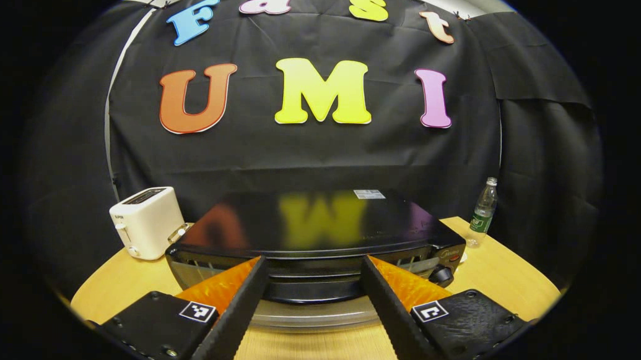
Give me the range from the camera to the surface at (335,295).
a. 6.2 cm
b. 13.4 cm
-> b.
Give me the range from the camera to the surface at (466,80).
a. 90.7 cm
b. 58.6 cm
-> b.
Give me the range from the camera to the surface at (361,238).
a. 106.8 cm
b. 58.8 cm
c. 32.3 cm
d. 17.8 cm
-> d.
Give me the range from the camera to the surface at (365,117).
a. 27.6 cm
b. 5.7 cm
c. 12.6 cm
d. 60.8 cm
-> d.
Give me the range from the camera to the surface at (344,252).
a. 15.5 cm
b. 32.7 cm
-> a.
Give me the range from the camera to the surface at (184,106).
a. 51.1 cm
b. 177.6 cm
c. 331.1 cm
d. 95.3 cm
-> a.
